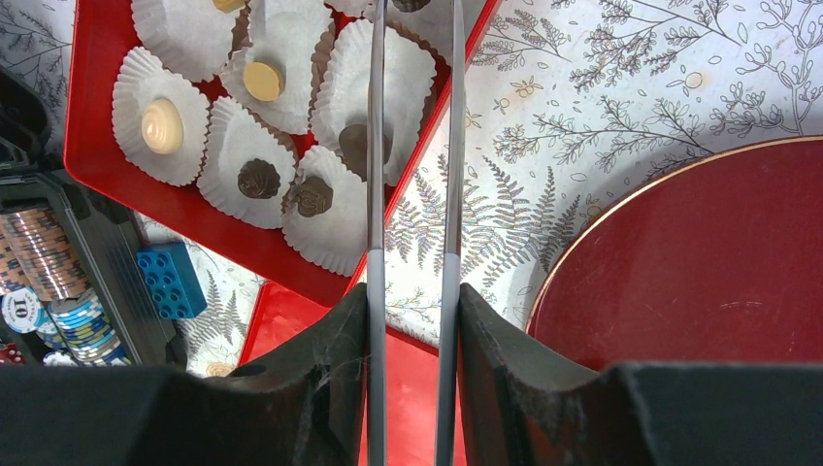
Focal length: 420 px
the red plate at (x=684, y=282) horizontal side vs hand ... right
the red plate at (x=684, y=282) depth estimate (centimeters) ... 28.7
fingertip-to-red box at (x=255, y=247) distance (centimeters) ... 17.8
